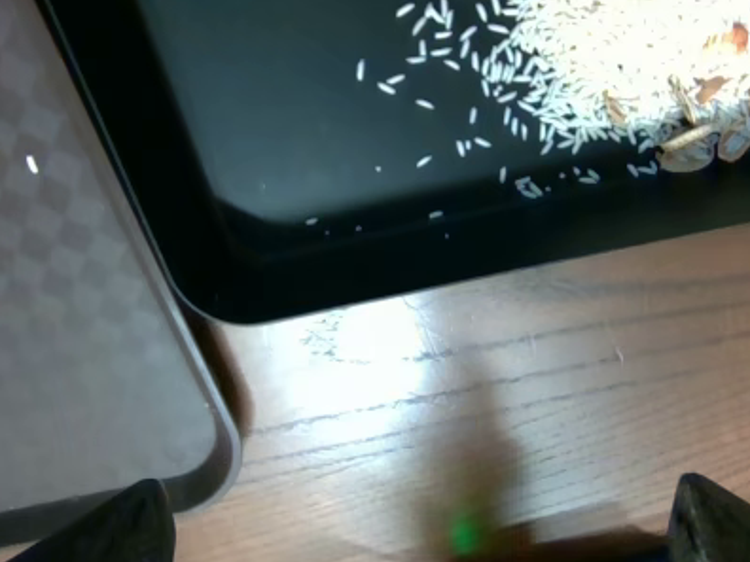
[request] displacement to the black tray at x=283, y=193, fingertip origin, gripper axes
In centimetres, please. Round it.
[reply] 5 cm left, 1 cm up and 17 cm forward, gripper frame.
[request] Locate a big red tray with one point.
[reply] This photo doesn't show any big red tray.
